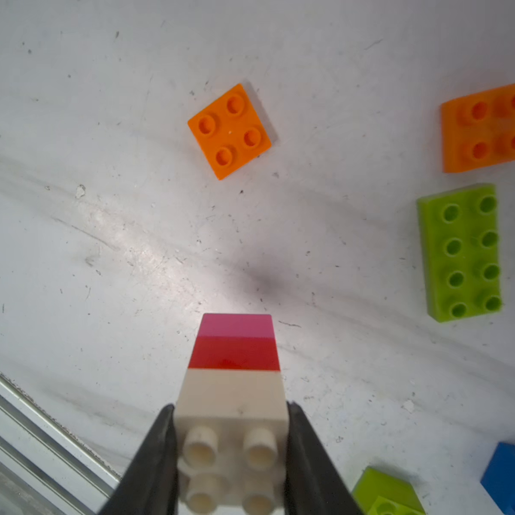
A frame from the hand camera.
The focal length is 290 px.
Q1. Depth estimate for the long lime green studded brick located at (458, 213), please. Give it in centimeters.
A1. 14.1 centimetres

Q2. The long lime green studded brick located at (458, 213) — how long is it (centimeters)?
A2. 6.3 centimetres

